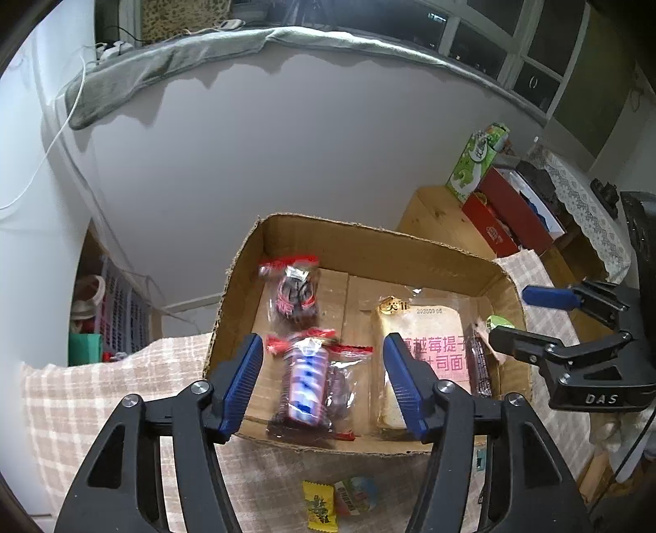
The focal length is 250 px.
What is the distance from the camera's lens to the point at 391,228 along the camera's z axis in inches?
36.98

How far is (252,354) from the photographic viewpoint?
0.326ft

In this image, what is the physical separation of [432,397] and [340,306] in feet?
0.54

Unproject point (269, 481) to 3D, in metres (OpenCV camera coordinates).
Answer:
(-0.043, 0.167, 0.147)

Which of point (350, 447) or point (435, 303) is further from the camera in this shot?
point (435, 303)

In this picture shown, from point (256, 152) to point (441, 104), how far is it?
49.7cm

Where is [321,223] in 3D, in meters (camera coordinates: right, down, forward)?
(-0.002, -0.042, 0.211)

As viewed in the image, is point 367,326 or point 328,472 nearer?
point 328,472

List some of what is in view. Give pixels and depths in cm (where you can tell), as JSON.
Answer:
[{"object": "cardboard box", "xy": [369, 242], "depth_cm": 22.2}, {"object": "wooden cabinet", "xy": [435, 217], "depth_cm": 73.6}, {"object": "green carton", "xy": [478, 160], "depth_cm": 64.9}, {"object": "blurred blue-and-white chocolate bar", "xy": [306, 377], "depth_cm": 14.8}, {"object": "lilac crate", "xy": [123, 316], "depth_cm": 55.9}, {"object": "yellow candy", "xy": [320, 509]}]

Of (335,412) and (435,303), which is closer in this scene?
(335,412)

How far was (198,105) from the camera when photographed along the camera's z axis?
35.3 cm

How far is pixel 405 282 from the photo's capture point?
0.837 ft

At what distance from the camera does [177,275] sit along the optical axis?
724 mm

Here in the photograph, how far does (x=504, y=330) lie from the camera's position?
0.13 m

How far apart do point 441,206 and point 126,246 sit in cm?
97.4

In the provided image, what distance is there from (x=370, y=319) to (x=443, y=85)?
62.3cm

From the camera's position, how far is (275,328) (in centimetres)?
20.6

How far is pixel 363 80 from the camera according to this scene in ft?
1.36
